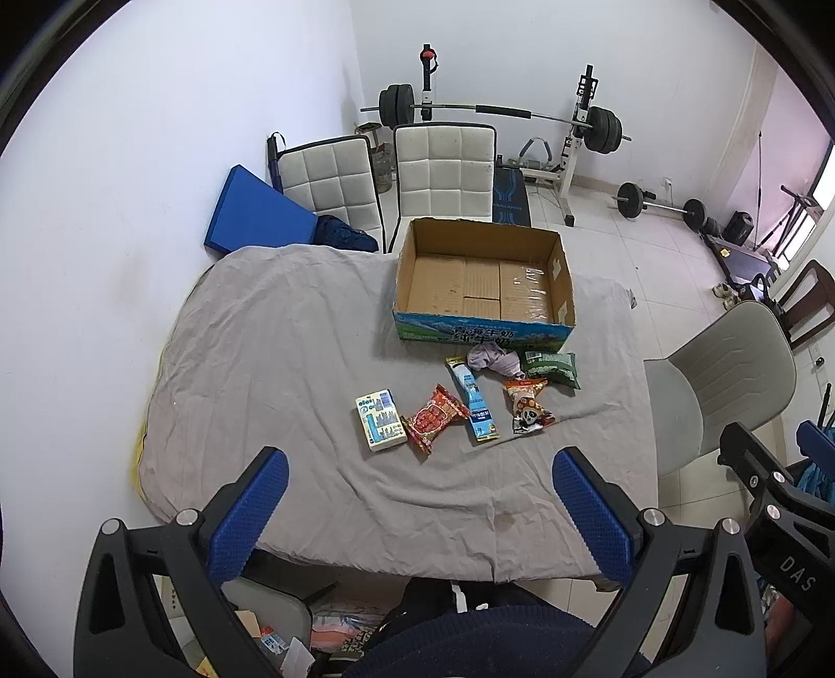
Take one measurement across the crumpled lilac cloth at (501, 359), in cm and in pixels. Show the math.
Actual size ≈ 10.1 cm
Opposite edges: (467, 352), (520, 364)
Size in the image = sqrt((520 - 467)^2 + (364 - 352)^2) = 54 px
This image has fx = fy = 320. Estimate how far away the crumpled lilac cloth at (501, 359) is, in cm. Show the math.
Depth = focal length * actual size / size in the image = 320 * 10.1 / 54 = 59.9 cm
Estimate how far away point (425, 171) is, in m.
1.12
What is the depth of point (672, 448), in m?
0.74
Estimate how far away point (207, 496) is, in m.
0.48
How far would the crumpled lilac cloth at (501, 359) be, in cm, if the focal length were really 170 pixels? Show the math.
Depth = focal length * actual size / size in the image = 170 * 10.1 / 54 = 31.8 cm
